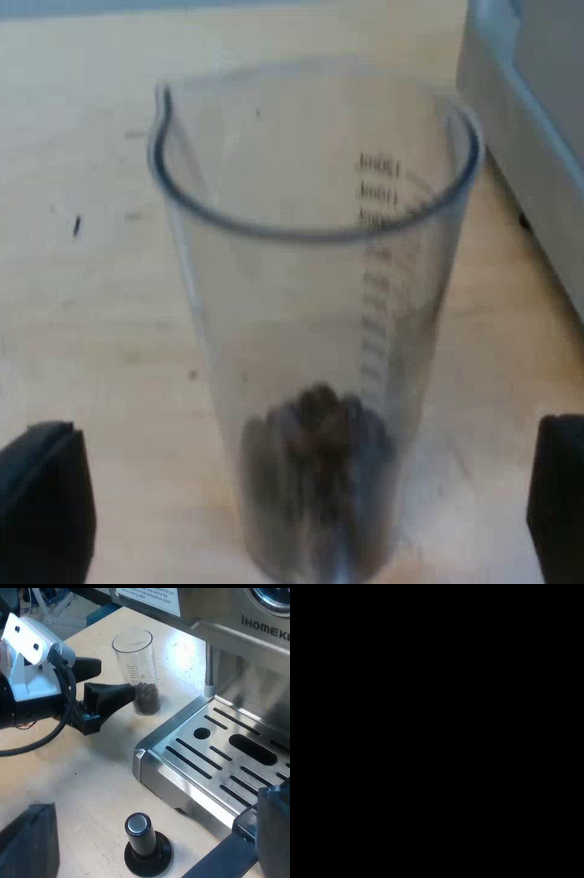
[INFO] more distant of the table at (x=13, y=243) / the beans at (x=316, y=470): the table
[INFO] pixel (x=420, y=127)/pixel (x=61, y=514) farther from lens: pixel (x=420, y=127)
[INFO] depth reading for pixel (x=518, y=66): 26 cm
[INFO] pixel (x=544, y=177)-pixel (x=232, y=242) closer to camera: pixel (x=232, y=242)
[INFO] camera-to-pixel (x=32, y=235) distance: 29 cm
[INFO] sensor-to-pixel (x=532, y=181) distance: 25 cm
[INFO] the table at (x=13, y=243) to the beans at (x=316, y=470) dist: 19 cm
